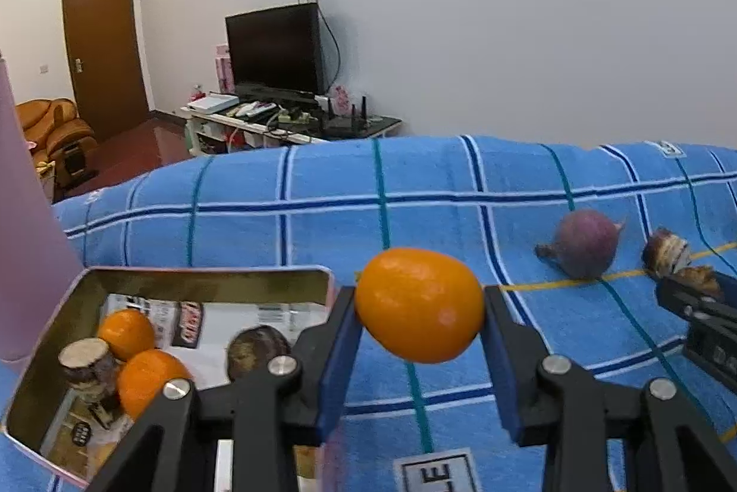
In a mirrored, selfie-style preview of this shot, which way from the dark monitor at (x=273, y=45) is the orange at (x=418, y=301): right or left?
left
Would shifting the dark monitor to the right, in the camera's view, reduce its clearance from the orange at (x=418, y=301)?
yes
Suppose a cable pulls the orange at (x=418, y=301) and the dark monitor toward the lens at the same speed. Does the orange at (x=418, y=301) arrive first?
yes
